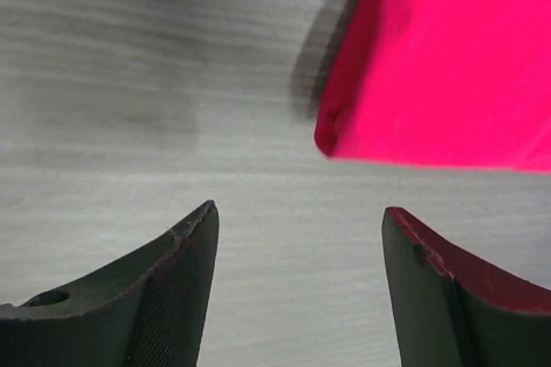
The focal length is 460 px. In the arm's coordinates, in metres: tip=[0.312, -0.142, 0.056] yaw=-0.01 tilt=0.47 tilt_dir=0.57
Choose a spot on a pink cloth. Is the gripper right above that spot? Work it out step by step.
Pink cloth: pixel (515, 41)
Going straight down, the gripper lands at: (263, 145)
Error right in the picture ≈ 0.102 m
Error up in the picture ≈ 0.033 m
Picture right, in the arm's axes = (cos(yaw), sin(yaw)) = (cos(-0.01), sin(-0.01)) = (1.000, -0.010)
Picture up, in the arm's axes = (-sin(yaw), cos(yaw)) = (0.010, 1.000)
Move = error right · picture right + error up · picture up = 0.102 · (1.000, -0.010) + 0.033 · (0.010, 1.000) = (0.102, 0.032) m
Target = tip + move = (0.312, -0.142) + (0.102, 0.032) = (0.414, -0.110) m
Length of the move = √(0.102² + 0.032²) = 0.107 m
Lined up (within 0.02 m)? 0.107 ≥ 0.02, so no
